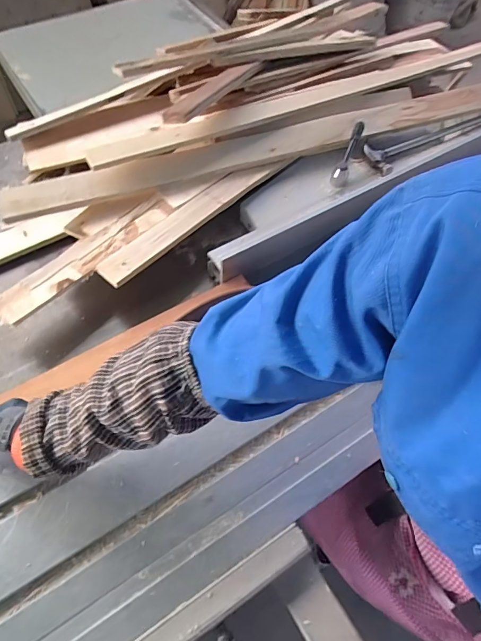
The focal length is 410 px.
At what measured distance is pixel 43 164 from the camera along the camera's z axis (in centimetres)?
79.0

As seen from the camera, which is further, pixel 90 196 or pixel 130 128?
pixel 130 128

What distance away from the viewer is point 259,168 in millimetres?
818

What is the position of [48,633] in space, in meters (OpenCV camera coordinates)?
(-0.229, 0.372, 0.483)

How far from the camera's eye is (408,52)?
43.94 inches

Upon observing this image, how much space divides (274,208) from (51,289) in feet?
1.383

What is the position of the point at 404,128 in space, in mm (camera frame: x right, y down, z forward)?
(354, -414, 908)

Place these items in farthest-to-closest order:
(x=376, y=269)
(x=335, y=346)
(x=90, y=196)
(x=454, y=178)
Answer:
(x=90, y=196) > (x=335, y=346) > (x=376, y=269) > (x=454, y=178)

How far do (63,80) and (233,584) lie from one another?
4.531ft

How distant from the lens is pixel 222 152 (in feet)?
2.614

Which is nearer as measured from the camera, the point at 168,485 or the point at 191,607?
the point at 191,607

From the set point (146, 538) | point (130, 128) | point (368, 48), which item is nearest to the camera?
point (146, 538)

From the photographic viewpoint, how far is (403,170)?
2.737 feet

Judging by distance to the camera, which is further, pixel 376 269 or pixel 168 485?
pixel 168 485

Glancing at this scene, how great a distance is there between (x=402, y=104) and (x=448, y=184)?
2.848ft

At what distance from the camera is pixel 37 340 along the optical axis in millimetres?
681

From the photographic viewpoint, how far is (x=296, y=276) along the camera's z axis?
296 millimetres

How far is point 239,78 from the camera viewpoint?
34.04 inches

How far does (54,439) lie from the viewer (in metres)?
0.455

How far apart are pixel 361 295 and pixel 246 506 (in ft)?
1.404

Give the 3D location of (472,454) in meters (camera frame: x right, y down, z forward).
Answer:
(0.130, 0.075, 0.236)

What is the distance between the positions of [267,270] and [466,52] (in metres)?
0.826

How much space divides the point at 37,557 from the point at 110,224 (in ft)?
1.691
